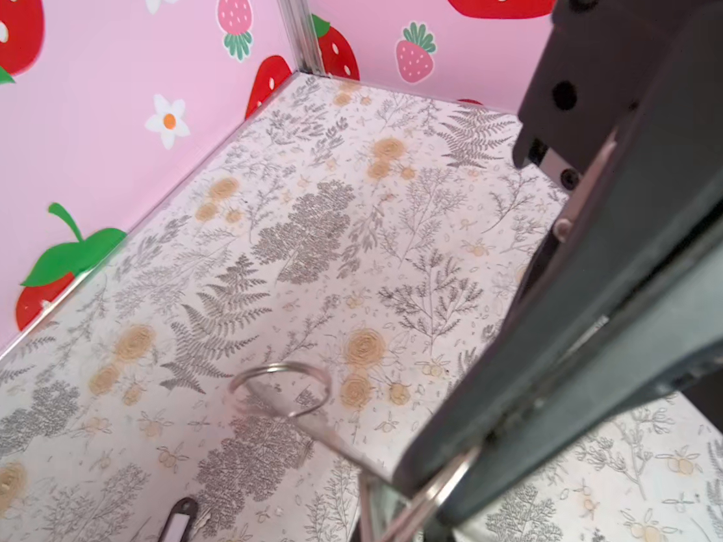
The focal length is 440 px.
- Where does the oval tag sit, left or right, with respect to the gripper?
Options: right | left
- left
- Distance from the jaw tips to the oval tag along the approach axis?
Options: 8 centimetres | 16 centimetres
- 16 centimetres
